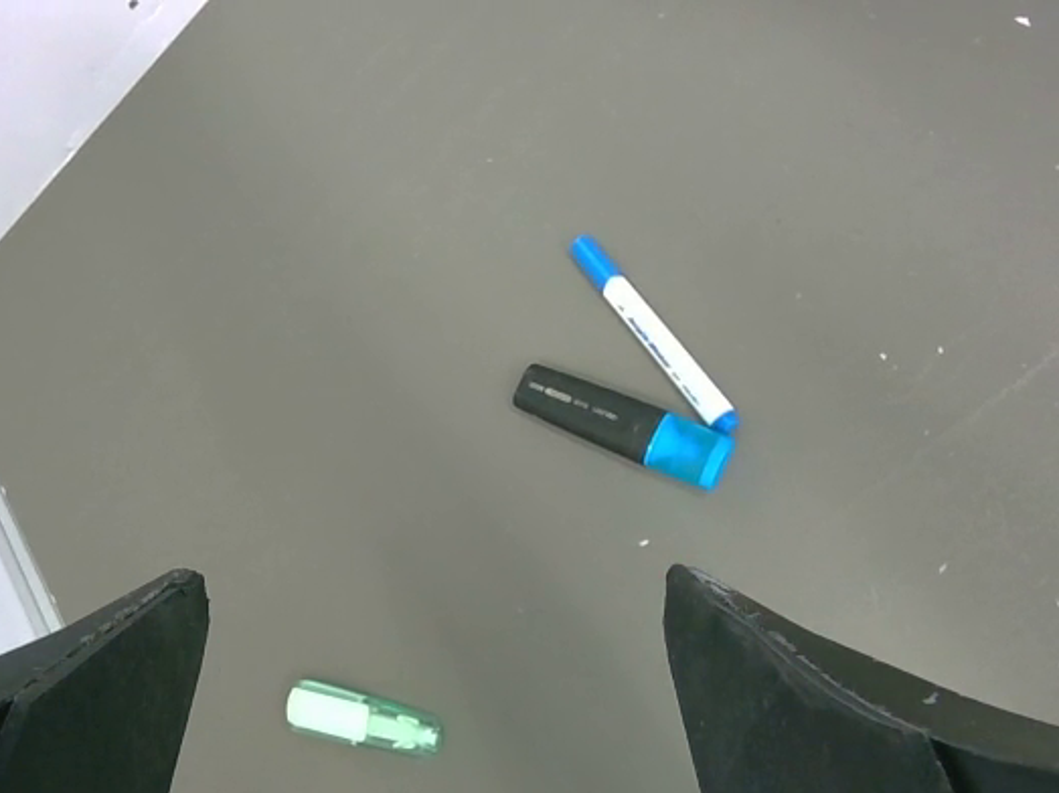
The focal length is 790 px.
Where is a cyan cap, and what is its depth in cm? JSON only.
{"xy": [691, 454], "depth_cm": 35.0}
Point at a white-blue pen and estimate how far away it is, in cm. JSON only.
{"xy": [610, 282], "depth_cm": 38.7}
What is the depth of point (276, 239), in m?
0.485
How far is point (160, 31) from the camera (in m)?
0.545
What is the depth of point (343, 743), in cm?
41.8
